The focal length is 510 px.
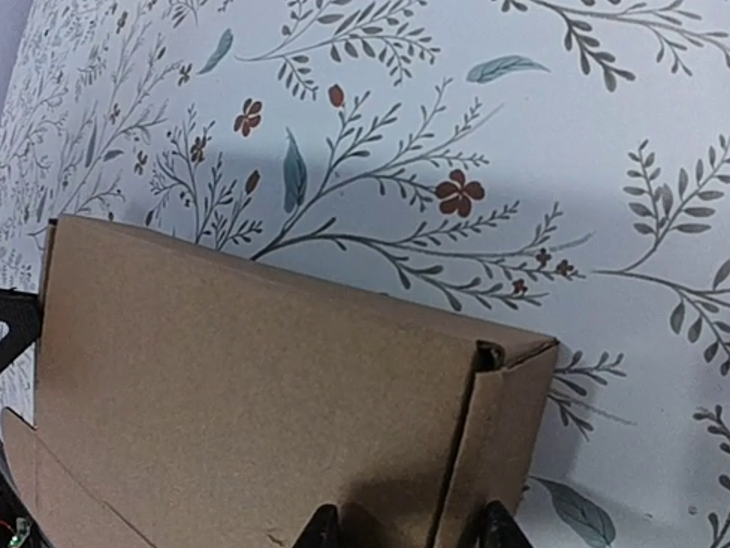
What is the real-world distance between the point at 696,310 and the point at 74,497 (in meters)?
0.21

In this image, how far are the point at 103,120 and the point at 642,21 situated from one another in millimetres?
313

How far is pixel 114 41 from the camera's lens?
1.009ft

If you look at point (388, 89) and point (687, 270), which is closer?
point (687, 270)

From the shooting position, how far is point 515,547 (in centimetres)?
7.2

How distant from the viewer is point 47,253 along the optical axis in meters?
0.18

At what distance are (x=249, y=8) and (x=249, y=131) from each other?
0.07 meters

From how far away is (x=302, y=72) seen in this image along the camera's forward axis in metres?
0.18

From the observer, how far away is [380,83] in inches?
6.35

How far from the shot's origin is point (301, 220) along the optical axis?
17.9 cm

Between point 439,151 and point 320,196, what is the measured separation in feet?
0.15

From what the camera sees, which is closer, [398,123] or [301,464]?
[301,464]

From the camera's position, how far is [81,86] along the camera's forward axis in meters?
0.34

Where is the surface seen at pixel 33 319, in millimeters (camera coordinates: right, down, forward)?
(-135, 19, 178)

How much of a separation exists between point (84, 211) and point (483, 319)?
282 millimetres

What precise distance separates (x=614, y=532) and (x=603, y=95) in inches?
4.49

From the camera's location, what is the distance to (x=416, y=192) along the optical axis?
151mm

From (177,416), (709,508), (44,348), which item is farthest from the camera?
(44,348)

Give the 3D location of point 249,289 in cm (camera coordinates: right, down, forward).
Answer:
(-2.6, 0.4, 11.2)

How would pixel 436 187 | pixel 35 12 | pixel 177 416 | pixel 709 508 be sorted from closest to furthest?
pixel 709 508 < pixel 177 416 < pixel 436 187 < pixel 35 12

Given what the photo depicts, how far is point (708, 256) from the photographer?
100mm

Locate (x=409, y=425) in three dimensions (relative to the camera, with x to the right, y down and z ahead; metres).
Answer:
(0.008, 0.027, 0.088)

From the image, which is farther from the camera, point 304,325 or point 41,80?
point 41,80
